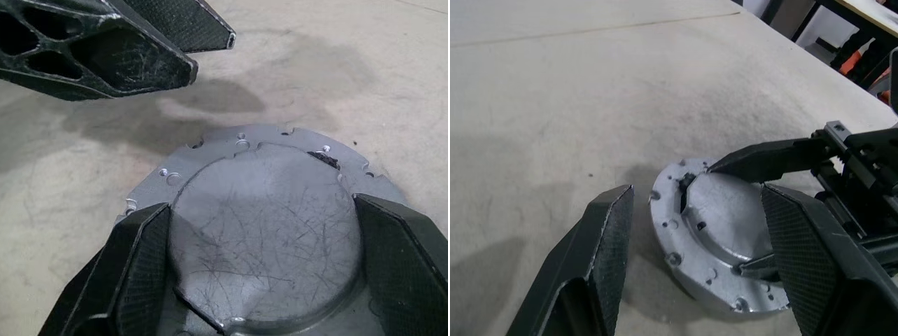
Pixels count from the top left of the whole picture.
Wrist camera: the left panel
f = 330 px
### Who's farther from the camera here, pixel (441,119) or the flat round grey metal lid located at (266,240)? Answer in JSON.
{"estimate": "pixel (441,119)"}

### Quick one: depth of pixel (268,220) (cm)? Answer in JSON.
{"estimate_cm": 9.9}

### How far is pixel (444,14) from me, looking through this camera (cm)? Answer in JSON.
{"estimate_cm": 25.3}

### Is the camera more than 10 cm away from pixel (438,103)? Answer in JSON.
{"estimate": true}

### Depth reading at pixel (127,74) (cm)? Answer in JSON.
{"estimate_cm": 8.7}

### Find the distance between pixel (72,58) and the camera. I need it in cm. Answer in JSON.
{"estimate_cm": 7.8}

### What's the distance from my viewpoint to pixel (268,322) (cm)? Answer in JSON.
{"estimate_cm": 7.9}

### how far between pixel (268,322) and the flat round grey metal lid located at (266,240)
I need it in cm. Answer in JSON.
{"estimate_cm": 2.3}

